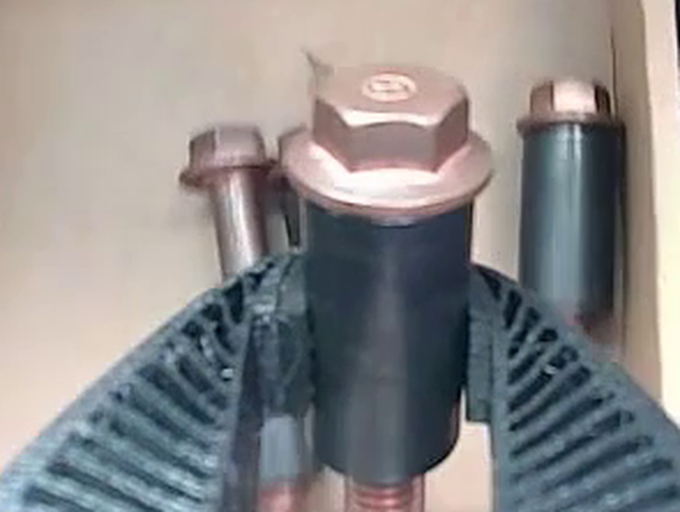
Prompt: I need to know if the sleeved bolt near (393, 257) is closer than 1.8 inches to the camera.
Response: no

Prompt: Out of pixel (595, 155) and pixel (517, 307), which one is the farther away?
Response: pixel (595, 155)

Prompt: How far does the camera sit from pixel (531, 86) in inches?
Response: 8.2 inches

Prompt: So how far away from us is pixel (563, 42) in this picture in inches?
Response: 8.2 inches

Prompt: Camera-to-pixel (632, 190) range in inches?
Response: 7.3 inches

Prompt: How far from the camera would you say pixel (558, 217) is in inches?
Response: 7.3 inches

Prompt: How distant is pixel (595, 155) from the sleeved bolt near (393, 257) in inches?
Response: 3.5 inches

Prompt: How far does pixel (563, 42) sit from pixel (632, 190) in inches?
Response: 1.6 inches

